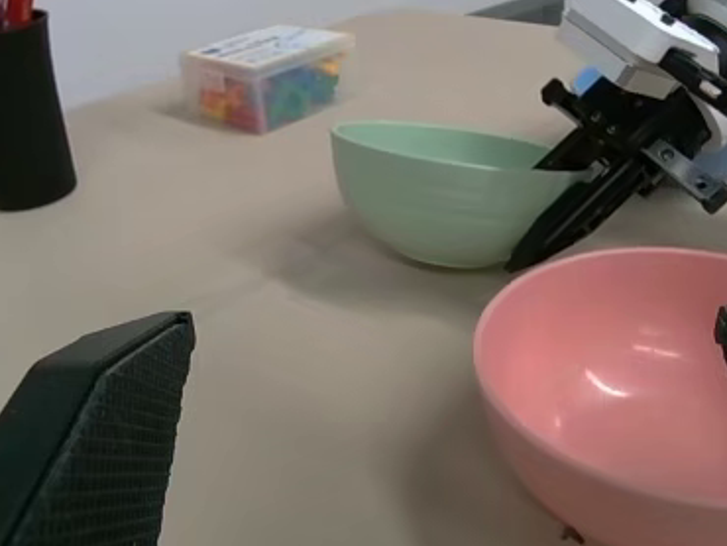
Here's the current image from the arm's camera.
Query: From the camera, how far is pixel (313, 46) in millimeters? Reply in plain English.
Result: Looking through the camera, pixel (313, 46) is about 634 mm away.
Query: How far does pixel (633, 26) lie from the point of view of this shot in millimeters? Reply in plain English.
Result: Relative to the camera, pixel (633, 26) sits at a depth of 318 mm.
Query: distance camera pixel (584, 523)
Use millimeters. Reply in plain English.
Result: The distance from the camera to pixel (584, 523) comes out to 224 mm.
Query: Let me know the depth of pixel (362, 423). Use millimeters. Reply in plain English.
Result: Pixel (362, 423) sits 302 mm from the camera.
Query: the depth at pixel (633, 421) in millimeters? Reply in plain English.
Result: Pixel (633, 421) is at a depth of 284 mm.
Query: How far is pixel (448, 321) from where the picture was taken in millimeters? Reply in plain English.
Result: Seen from the camera, pixel (448, 321) lies at a depth of 354 mm.
